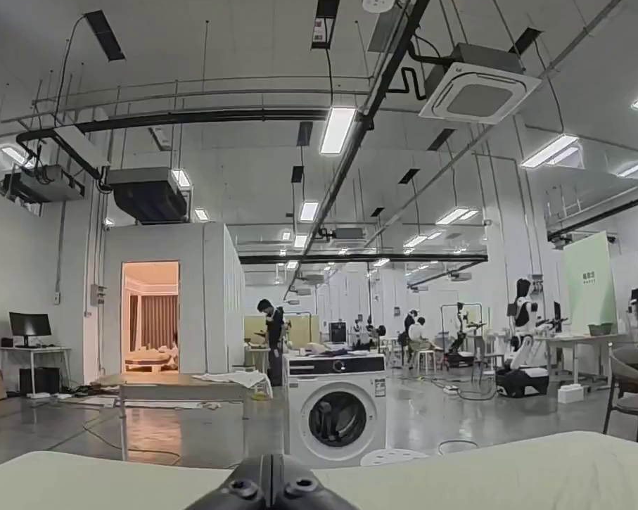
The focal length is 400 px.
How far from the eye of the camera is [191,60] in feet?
19.104

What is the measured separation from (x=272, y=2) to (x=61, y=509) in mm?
5887

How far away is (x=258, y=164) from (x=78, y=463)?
884.4 cm

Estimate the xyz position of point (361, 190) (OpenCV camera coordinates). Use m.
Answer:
(1.049, -1.574, 9.733)

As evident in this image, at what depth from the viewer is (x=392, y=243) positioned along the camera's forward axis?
9569mm

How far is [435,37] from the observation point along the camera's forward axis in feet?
18.363

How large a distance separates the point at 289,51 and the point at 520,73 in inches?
146.87

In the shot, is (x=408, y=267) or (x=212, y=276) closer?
(x=212, y=276)

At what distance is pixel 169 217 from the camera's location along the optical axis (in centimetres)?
702.7

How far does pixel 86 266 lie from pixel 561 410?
7366 mm

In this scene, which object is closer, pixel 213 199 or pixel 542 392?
pixel 542 392

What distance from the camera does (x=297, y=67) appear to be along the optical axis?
248.37 inches

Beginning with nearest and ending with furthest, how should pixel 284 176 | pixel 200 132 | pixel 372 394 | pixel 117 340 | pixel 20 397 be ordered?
pixel 372 394 → pixel 20 397 → pixel 117 340 → pixel 200 132 → pixel 284 176

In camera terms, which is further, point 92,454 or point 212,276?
point 212,276

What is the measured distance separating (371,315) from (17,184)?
758.7cm

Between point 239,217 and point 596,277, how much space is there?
762.7cm

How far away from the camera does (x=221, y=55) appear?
19.148 ft

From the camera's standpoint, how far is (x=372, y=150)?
31.449 feet

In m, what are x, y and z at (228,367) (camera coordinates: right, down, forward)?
(-1.628, 2.060, 6.953)

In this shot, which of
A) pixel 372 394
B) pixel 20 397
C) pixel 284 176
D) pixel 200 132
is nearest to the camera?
pixel 372 394

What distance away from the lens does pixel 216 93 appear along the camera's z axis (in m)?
6.414

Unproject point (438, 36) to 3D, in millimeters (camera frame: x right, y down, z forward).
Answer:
(1943, -3428, 5559)

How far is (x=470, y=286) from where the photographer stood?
939.4cm
